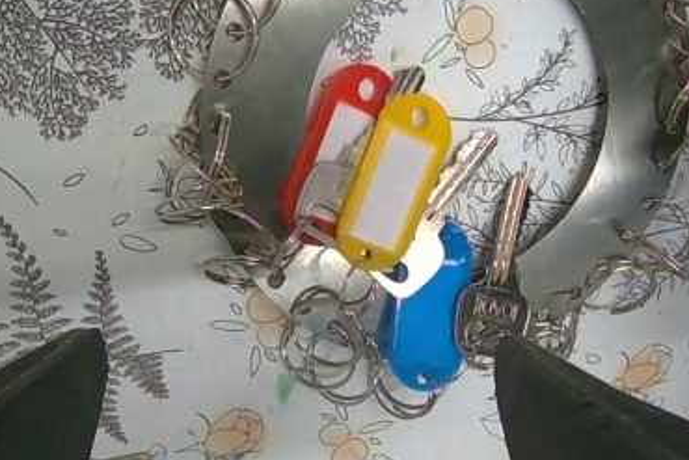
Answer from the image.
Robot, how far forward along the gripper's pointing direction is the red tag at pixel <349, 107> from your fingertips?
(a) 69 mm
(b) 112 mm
(a)
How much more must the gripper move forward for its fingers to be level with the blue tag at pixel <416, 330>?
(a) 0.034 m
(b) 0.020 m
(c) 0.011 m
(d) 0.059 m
(a)
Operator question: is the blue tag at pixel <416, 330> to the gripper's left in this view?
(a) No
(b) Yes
(a)
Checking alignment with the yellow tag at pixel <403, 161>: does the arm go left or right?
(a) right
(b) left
(a)
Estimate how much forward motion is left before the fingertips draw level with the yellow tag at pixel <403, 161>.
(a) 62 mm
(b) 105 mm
(a)
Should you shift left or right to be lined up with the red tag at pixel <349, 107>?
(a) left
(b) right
(b)
